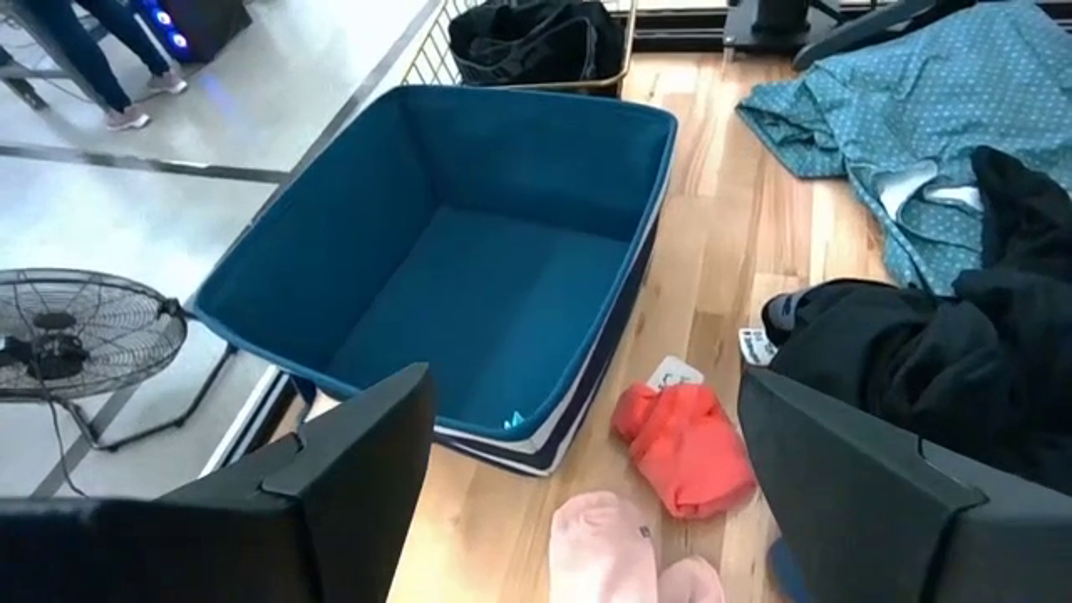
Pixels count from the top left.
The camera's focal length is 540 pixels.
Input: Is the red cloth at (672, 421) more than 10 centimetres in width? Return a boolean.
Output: false
